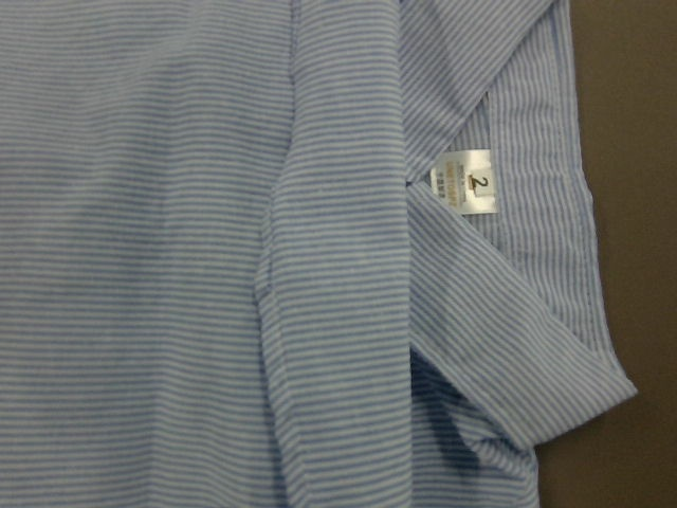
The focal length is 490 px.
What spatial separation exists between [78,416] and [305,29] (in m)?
0.161

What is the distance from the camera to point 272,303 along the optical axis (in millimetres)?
162

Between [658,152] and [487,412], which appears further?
[658,152]

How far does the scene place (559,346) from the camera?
17.0 cm

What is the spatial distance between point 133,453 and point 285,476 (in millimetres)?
56

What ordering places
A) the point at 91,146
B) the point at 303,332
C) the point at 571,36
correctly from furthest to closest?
1. the point at 571,36
2. the point at 91,146
3. the point at 303,332

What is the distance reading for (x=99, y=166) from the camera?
0.590 ft

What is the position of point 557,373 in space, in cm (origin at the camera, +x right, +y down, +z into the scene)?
(7.5, 4.1, 16.7)

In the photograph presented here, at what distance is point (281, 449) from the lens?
15.2 cm

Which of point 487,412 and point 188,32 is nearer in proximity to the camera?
point 487,412

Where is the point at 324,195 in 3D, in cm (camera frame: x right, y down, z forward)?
(-0.5, -2.0, 16.7)

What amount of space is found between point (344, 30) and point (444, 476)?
160mm

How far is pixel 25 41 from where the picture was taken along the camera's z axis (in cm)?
19.3

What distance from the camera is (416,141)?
0.619 feet

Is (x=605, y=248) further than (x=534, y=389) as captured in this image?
Yes

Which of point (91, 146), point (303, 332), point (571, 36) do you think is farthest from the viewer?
point (571, 36)

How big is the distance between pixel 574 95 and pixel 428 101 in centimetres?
6.1

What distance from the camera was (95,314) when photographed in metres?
0.173

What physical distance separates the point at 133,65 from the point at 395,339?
5.69 inches

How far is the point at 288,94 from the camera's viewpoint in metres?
0.191

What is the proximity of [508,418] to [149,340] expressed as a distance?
0.416 ft

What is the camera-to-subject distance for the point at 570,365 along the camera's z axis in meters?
0.169

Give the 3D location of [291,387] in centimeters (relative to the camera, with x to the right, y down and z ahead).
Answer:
(-1.5, 4.2, 15.2)
